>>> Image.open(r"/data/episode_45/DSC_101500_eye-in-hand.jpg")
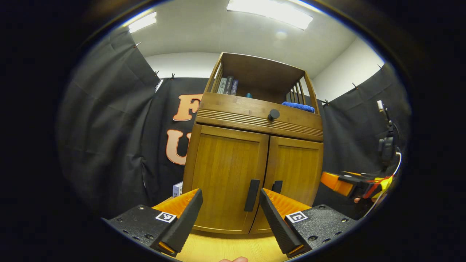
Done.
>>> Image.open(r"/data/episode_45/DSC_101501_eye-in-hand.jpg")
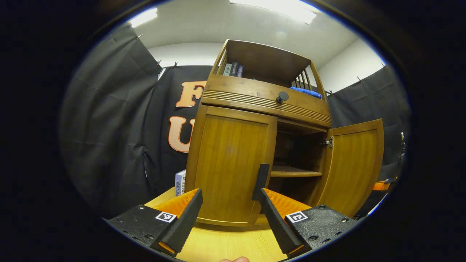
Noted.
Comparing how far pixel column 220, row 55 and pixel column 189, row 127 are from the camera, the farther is pixel column 189, row 127.
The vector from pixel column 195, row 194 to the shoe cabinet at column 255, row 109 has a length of 31.5 centimeters.
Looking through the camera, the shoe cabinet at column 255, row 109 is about 36.0 centimeters away.
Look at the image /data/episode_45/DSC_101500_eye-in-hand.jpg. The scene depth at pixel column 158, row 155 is 83.6 centimeters.
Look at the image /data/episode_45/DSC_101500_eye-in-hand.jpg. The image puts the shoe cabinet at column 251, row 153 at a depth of 36.8 centimeters.
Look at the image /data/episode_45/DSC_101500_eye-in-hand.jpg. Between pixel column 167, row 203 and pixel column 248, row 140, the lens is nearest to pixel column 167, row 203.
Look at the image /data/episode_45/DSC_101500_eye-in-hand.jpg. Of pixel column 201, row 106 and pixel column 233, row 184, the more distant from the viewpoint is pixel column 201, row 106.
